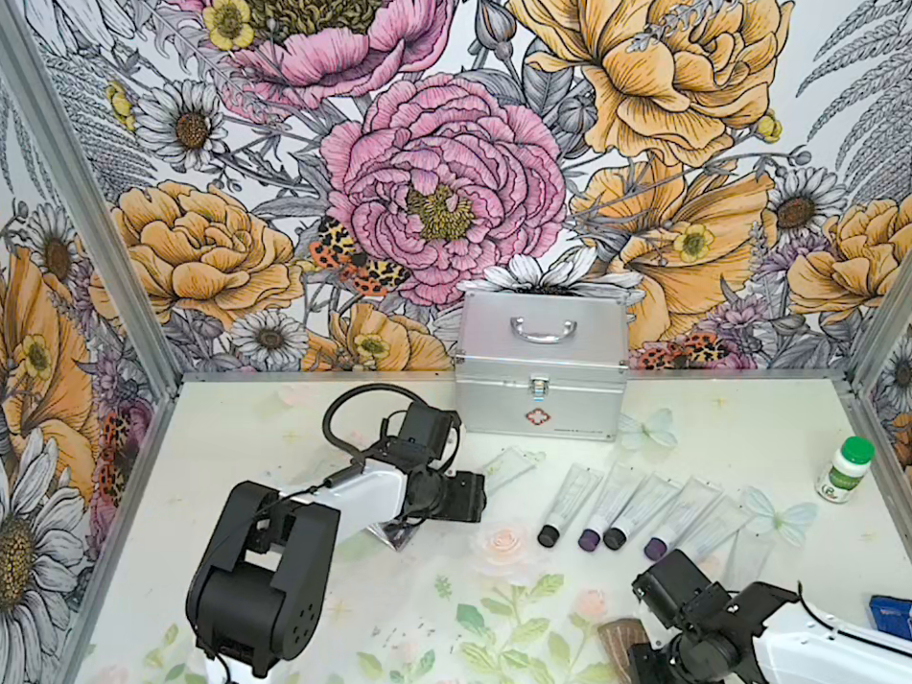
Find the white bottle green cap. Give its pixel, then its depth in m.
(839, 482), 1.034 m
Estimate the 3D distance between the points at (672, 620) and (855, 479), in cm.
46.9
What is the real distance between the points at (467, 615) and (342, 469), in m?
0.353
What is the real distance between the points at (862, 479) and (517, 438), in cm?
50.1
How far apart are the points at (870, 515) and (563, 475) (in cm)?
44.9
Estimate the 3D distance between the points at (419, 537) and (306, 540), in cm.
45.9
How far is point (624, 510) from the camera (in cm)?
104.7
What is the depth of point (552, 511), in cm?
104.5
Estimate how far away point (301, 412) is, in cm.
120.7
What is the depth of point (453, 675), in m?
0.904
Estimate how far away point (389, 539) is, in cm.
103.2
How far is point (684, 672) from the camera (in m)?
0.738
